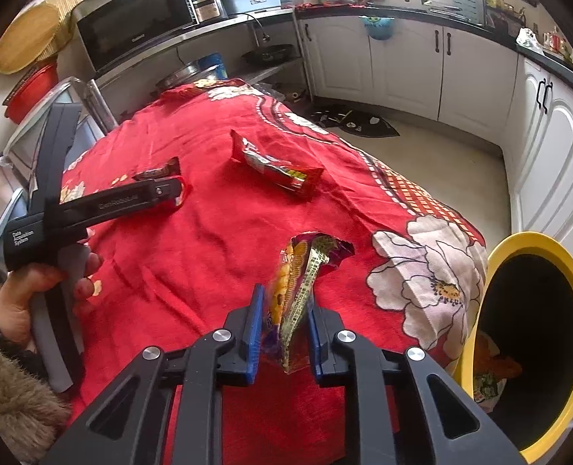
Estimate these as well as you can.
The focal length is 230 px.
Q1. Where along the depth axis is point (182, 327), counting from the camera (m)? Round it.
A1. 0.13

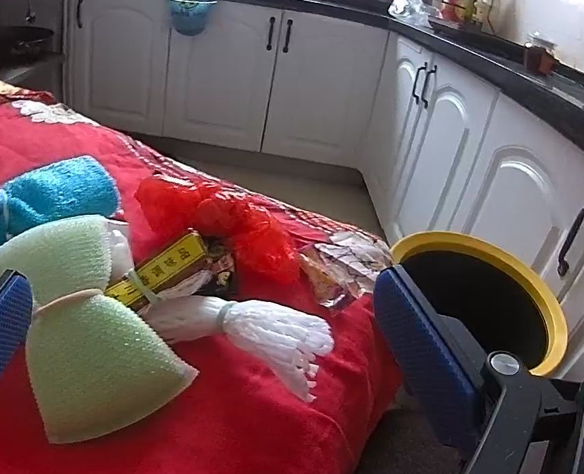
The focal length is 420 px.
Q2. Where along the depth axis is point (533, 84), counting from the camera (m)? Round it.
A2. 0.58

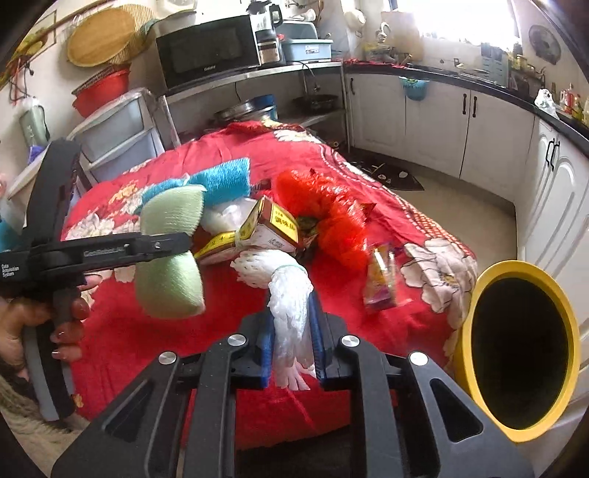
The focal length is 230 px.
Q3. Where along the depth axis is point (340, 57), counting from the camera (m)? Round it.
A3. 1.23

